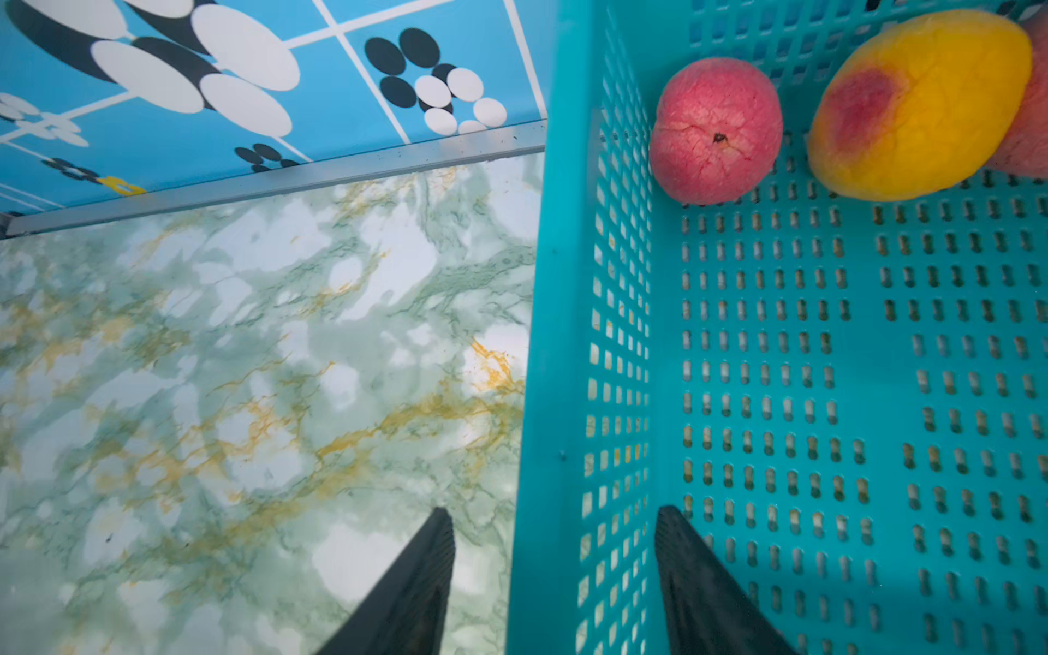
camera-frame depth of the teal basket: 18.0 centimetres
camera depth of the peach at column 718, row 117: 15.9 centimetres
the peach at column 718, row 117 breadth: 5.5 centimetres
